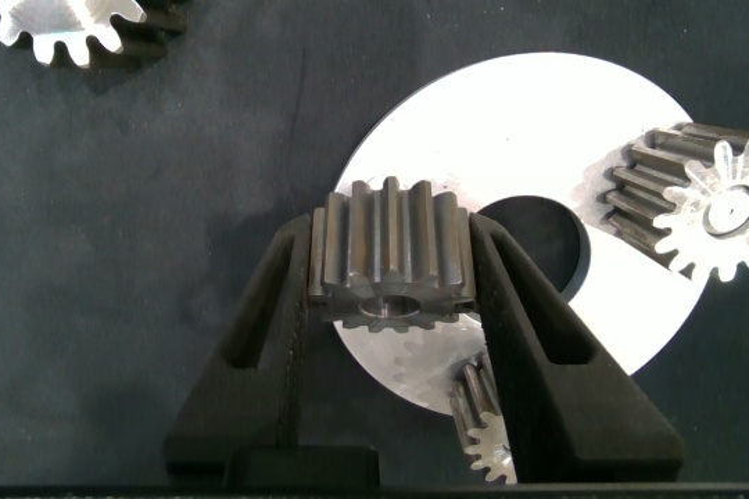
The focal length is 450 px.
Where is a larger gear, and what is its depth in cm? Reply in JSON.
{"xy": [695, 200], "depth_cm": 12.6}
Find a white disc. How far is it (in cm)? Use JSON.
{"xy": [516, 129], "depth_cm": 14.0}
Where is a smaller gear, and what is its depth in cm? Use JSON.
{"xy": [480, 423], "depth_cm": 15.0}
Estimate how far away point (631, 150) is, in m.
0.141
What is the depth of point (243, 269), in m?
0.169
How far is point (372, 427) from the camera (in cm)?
19.5
